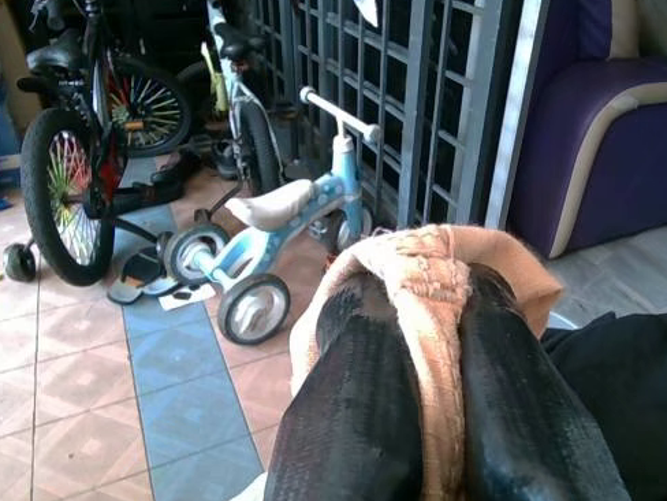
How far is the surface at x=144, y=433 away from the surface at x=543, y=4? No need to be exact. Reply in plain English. The straight-line distance between the surface at x=144, y=433 and the surface at x=543, y=4 is 1154 millimetres.
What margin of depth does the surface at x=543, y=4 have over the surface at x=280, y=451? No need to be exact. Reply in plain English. The camera's distance to the surface at x=543, y=4 is greater than its distance to the surface at x=280, y=451 by 1019 millimetres.
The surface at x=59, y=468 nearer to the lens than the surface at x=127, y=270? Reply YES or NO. YES
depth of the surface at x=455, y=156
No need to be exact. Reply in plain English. The surface at x=455, y=156 sits 1240 millimetres from the camera.
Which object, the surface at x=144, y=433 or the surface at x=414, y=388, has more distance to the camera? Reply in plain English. Of the surface at x=144, y=433 and the surface at x=414, y=388, the camera is farther from the surface at x=144, y=433.
